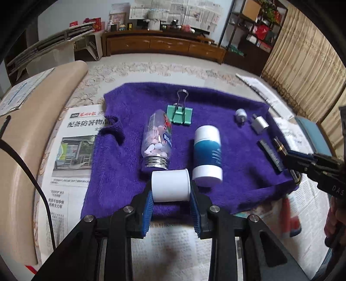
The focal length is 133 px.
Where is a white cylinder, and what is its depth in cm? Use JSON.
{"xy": [170, 187], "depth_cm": 10.1}
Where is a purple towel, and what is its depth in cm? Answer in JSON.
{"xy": [121, 164], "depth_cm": 14.7}
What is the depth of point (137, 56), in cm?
137.1
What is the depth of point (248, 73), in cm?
183.3
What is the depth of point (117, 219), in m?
0.065
